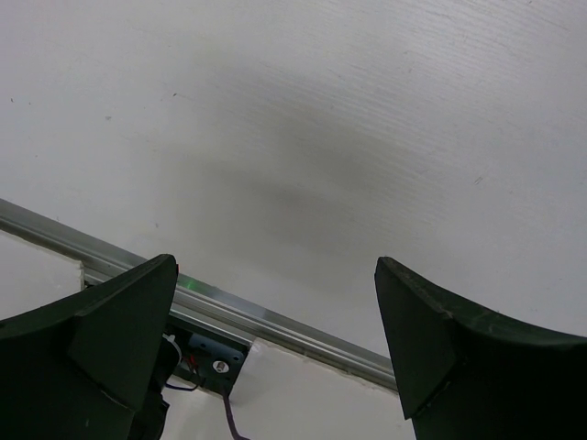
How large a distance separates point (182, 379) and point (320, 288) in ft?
0.773

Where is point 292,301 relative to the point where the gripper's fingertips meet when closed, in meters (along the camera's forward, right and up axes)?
(0.207, 0.011, -0.060)

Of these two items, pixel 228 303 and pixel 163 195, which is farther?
pixel 228 303

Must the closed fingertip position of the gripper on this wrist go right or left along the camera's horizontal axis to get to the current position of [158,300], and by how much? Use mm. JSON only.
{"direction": "left", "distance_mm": 42}

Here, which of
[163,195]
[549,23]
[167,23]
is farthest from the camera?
[163,195]

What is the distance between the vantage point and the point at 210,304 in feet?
1.262

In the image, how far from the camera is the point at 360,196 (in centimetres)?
28.9

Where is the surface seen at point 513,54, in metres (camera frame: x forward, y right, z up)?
(0.223, 0.142, 0.106)

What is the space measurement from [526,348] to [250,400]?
440 millimetres

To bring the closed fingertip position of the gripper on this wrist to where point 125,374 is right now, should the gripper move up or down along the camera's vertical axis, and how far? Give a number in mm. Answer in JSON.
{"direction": "down", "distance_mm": 28}

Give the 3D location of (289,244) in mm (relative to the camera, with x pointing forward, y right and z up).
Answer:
(325, 3, -19)

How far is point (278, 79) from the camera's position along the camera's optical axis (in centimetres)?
25.8

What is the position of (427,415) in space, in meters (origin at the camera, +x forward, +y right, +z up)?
(0.093, 0.037, -0.050)

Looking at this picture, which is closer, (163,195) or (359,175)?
(359,175)

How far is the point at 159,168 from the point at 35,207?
160 mm

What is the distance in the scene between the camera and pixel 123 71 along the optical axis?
10.96 inches

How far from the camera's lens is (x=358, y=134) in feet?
0.872

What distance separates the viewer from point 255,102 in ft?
0.884

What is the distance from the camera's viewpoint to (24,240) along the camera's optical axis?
15.36 inches

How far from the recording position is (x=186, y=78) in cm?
27.1

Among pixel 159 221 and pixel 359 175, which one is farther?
pixel 159 221

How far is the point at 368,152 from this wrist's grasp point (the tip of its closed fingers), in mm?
155

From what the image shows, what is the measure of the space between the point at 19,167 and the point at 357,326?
1.195 ft

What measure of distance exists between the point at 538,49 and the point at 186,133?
0.821 feet

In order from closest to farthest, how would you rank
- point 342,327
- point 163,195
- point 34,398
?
point 34,398
point 163,195
point 342,327

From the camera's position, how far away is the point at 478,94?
238mm

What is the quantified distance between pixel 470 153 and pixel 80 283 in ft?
1.359
